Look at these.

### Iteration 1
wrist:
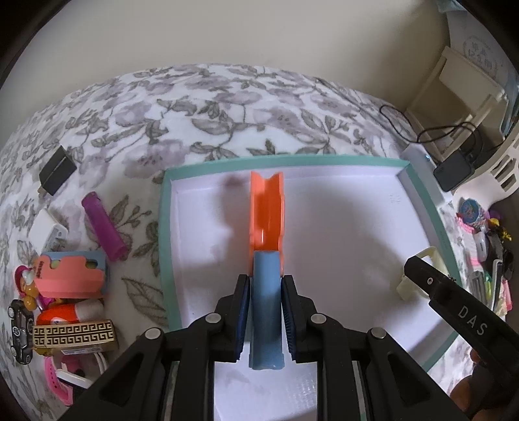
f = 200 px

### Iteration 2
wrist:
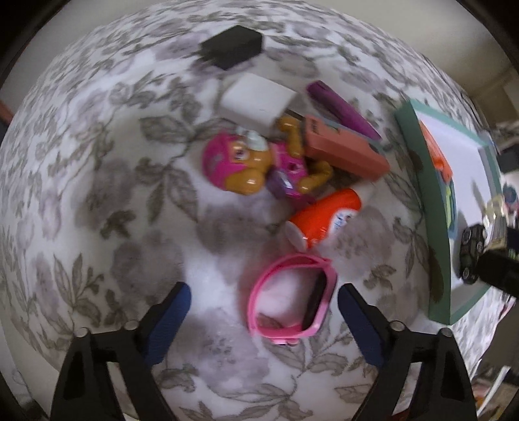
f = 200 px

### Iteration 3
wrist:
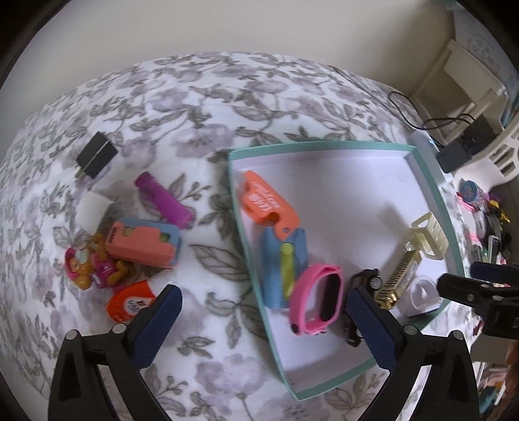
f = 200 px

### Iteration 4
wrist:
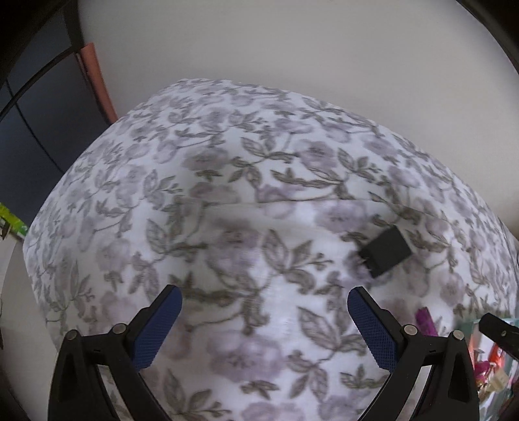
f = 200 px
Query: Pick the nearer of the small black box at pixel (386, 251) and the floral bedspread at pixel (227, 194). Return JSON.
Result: {"result": "small black box"}
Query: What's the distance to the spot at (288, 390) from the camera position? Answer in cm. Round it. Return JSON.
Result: {"result_cm": 14}
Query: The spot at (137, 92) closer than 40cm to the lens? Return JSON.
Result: {"result": false}
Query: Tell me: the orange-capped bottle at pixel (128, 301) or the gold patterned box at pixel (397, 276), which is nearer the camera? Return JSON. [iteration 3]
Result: {"result": "orange-capped bottle"}
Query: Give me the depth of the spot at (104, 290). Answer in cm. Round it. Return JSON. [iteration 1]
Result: {"result_cm": 11}
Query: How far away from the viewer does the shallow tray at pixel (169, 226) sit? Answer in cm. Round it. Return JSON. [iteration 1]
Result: {"result_cm": 13}
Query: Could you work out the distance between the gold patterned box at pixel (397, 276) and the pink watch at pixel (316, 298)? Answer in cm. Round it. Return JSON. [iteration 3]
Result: {"result_cm": 10}
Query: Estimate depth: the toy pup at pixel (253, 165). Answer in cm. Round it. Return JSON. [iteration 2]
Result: {"result_cm": 10}
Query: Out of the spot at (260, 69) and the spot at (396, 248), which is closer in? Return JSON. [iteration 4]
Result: {"result": "spot at (396, 248)"}
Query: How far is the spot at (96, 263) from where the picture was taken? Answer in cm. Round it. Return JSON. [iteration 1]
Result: {"result_cm": 11}
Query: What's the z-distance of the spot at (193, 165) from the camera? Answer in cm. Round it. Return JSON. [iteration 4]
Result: {"result_cm": 27}
